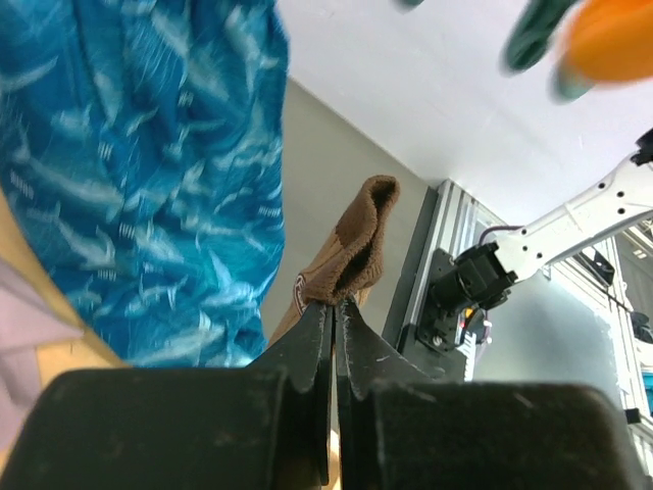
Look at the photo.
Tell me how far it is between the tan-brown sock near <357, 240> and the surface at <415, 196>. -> 67.9 cm or so.
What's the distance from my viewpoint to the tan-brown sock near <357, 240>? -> The depth is 13.2 cm.
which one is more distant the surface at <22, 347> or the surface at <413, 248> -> The surface at <413, 248>, it's more distant.
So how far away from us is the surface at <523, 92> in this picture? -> 68.2 cm from the camera.
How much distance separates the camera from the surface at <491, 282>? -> Roughly 55.0 cm.
